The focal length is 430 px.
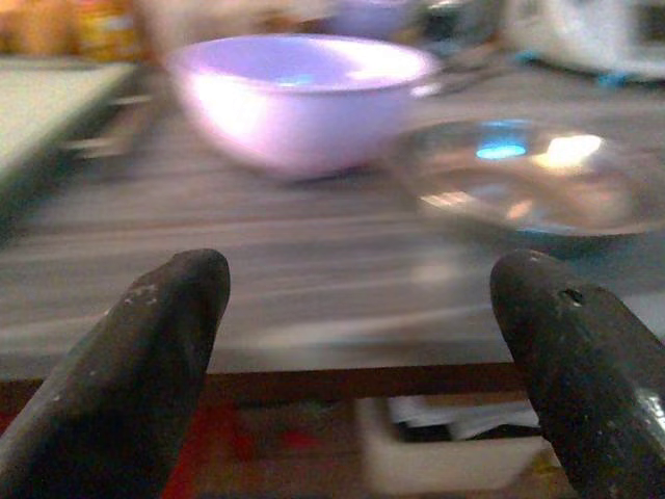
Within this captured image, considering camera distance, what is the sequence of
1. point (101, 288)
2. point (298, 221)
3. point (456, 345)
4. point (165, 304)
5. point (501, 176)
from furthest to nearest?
point (501, 176) > point (298, 221) > point (101, 288) > point (456, 345) > point (165, 304)

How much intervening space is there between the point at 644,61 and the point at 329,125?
424 mm

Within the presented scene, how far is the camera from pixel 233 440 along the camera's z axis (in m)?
0.77

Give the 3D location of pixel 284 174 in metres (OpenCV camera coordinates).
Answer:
(-0.030, -0.043, 0.247)

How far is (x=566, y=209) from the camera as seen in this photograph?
233 mm

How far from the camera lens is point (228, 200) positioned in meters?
0.24

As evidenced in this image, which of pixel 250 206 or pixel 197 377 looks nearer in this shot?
pixel 197 377

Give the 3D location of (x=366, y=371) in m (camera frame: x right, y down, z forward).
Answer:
(0.011, 0.045, 0.154)

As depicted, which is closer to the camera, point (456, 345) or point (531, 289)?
point (531, 289)

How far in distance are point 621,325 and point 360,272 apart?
0.13 m

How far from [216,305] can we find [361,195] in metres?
0.15

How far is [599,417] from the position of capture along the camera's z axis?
0.207 feet

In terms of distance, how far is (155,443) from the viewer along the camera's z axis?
0.06 metres

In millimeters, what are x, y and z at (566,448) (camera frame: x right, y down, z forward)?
(38, 33, 69)

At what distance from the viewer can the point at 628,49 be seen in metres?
0.47

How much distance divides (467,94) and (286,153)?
9.89 inches

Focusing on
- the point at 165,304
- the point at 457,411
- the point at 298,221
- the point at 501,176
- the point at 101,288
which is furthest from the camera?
the point at 457,411

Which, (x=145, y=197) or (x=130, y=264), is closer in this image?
(x=130, y=264)

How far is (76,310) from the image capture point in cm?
17.8

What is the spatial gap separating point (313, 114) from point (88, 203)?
5.53 inches

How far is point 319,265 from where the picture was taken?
0.19 m

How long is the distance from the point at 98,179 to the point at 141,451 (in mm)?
246

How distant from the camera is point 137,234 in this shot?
0.718 ft
